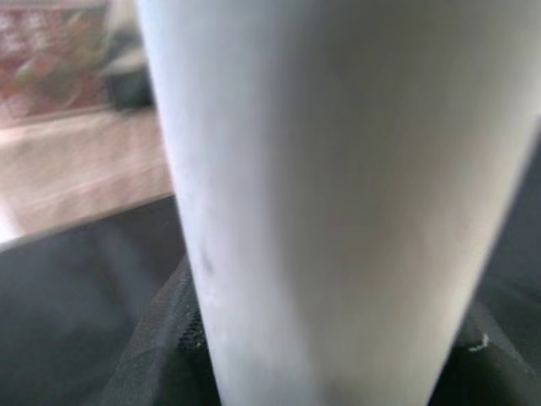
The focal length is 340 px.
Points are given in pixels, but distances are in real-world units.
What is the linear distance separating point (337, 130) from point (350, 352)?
37 millimetres

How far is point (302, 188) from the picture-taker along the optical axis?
0.045m

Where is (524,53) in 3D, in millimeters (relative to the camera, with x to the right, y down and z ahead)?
(30, -18, 41)

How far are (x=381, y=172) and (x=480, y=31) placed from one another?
1.9 cm

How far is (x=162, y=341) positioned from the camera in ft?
0.199

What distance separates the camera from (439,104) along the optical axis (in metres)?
0.041

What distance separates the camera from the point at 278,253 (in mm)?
50

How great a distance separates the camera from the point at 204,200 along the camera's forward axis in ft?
0.170

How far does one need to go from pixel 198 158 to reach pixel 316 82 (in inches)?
0.79

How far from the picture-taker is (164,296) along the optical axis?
0.068 meters

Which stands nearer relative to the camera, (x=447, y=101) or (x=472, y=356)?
(x=447, y=101)

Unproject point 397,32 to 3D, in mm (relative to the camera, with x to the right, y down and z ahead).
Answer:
(14, -19, 37)

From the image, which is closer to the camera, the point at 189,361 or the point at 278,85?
the point at 278,85

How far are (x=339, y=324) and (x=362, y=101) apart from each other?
0.034 meters

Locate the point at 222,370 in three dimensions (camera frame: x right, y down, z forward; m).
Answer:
(-0.009, 0.030, 0.062)

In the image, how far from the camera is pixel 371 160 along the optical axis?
0.141 feet

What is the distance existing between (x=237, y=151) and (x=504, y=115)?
0.034 meters

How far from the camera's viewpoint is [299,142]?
0.043 metres

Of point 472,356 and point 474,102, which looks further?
point 472,356

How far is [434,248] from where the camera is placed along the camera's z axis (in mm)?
50
